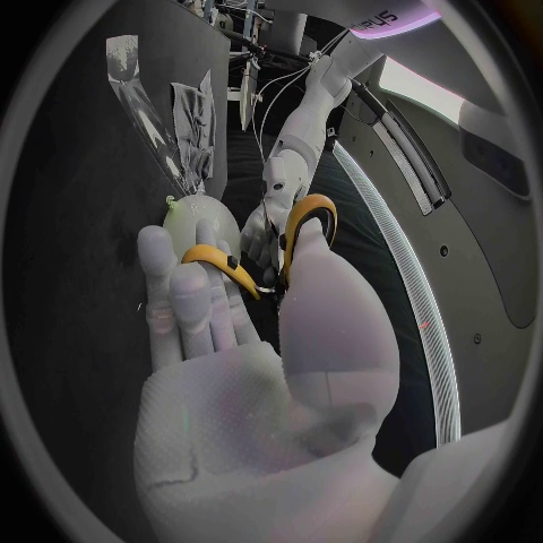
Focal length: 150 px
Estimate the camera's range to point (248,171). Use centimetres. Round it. approx. 148 cm
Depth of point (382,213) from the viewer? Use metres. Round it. approx. 1.41 m
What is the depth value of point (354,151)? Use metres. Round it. approx. 1.80 m
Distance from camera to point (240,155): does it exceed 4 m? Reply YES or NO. NO
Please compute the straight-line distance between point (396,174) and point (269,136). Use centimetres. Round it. approx. 194 cm
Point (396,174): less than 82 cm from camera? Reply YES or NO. NO
